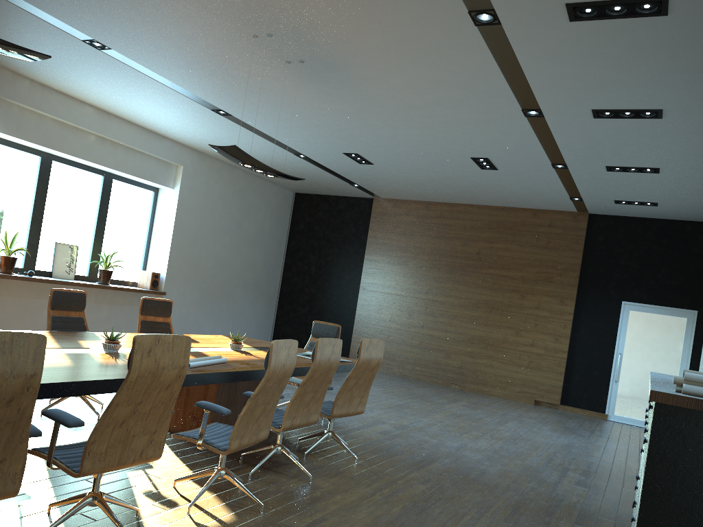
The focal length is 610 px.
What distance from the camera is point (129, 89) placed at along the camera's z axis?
797 centimetres

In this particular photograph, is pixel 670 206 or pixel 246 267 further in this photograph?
pixel 246 267

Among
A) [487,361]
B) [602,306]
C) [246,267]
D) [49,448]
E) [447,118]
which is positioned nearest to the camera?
[49,448]

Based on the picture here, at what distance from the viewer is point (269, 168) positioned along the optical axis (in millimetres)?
5704

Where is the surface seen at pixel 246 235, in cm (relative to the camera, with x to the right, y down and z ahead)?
(-222, -119, 1291)

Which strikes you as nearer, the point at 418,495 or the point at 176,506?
the point at 176,506

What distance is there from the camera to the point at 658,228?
10845 mm

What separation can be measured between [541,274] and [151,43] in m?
8.11

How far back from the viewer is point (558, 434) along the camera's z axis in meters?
8.66

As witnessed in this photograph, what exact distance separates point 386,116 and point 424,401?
4.63m

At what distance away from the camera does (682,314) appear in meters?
10.6

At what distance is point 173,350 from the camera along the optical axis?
10.4ft

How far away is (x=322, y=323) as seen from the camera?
24.3 feet

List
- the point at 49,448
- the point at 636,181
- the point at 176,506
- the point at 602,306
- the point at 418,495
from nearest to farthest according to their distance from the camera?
the point at 49,448 → the point at 176,506 → the point at 418,495 → the point at 636,181 → the point at 602,306

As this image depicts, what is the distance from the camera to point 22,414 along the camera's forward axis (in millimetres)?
2486

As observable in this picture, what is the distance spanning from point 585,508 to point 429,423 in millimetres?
2931

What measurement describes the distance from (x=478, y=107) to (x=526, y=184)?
3.55m

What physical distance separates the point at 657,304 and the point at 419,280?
14.6 feet

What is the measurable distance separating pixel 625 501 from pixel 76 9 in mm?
6804

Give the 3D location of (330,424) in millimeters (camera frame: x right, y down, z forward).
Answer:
(-193, 1226, 5610)

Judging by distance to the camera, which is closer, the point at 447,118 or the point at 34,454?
the point at 34,454

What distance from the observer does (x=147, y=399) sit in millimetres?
3142

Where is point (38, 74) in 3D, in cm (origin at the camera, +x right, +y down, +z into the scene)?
(-408, -283, 793)
